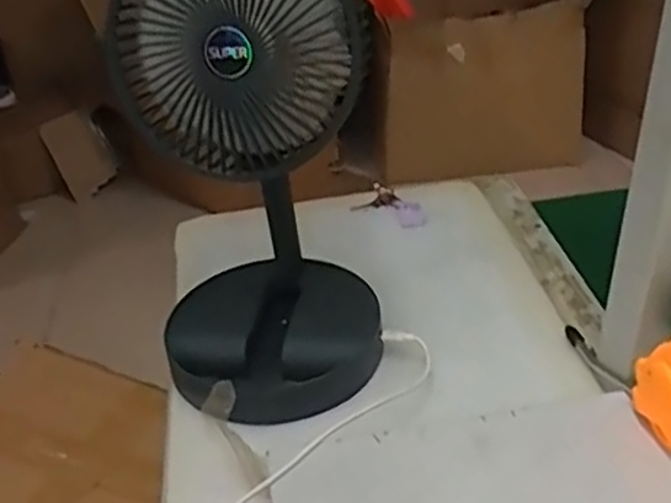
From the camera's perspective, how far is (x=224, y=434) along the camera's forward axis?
54.7 cm

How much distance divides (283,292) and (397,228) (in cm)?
14.0

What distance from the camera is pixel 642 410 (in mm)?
489

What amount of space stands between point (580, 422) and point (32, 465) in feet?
1.817

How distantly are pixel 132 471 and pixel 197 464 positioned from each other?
329 millimetres

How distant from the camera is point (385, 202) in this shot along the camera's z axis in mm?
793

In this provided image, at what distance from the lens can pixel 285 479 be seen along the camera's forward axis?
0.476 metres

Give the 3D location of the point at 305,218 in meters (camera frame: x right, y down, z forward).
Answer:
(-0.027, -0.030, 0.729)

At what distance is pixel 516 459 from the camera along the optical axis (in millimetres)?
476

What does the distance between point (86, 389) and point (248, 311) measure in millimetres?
378

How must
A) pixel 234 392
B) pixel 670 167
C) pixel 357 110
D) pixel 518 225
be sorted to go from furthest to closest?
pixel 357 110
pixel 518 225
pixel 234 392
pixel 670 167

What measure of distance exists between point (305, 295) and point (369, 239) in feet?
0.330

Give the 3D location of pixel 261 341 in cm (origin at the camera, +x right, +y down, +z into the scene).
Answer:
(-5.5, 6.7, 59.5)

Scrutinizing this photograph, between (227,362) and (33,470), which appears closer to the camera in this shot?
(227,362)

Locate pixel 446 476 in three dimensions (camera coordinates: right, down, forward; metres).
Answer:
(0.065, 0.133, 0.474)

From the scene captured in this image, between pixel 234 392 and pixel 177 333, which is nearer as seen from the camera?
pixel 234 392

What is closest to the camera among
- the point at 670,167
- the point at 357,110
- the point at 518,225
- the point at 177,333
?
the point at 670,167

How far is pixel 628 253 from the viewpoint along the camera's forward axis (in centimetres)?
50.2

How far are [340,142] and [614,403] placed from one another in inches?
79.50

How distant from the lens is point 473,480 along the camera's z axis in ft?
1.545

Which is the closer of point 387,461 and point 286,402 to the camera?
point 387,461

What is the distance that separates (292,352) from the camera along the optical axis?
580 millimetres

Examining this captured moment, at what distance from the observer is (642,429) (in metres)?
0.483
